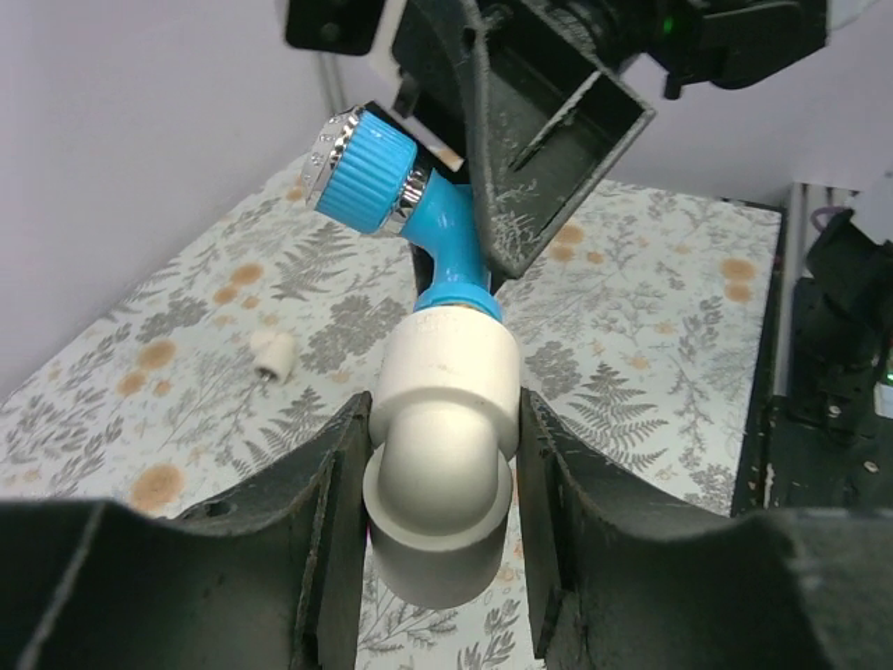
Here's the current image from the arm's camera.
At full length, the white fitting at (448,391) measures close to 0.073 metres.
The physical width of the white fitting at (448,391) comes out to 0.030 metres.
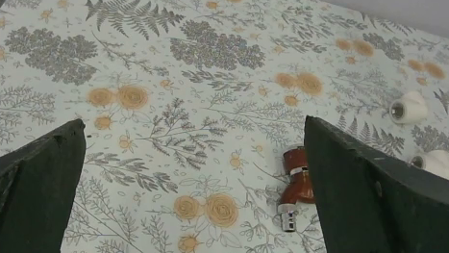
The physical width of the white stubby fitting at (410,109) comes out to 0.058 metres.
